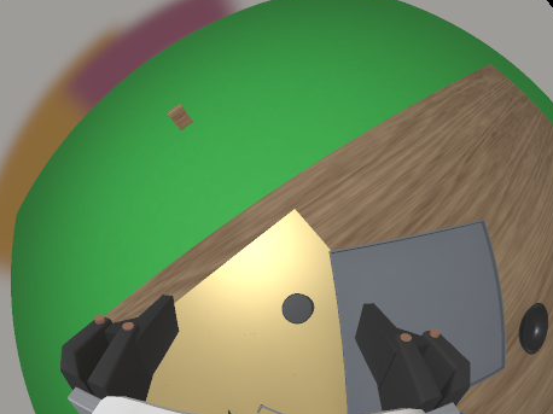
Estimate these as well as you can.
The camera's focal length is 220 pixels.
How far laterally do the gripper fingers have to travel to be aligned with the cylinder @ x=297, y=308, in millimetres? About 29 millimetres to the right.
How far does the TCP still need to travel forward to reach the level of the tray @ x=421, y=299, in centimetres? The tray @ x=421, y=299: 12.3 centimetres.
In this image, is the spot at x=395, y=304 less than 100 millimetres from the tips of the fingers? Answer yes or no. No.
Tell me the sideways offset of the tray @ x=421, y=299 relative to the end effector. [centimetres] Close to 19.4 centimetres to the right.
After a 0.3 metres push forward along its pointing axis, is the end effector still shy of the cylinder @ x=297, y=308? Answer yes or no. No.
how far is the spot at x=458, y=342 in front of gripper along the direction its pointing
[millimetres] 78 millimetres from the fingertips.
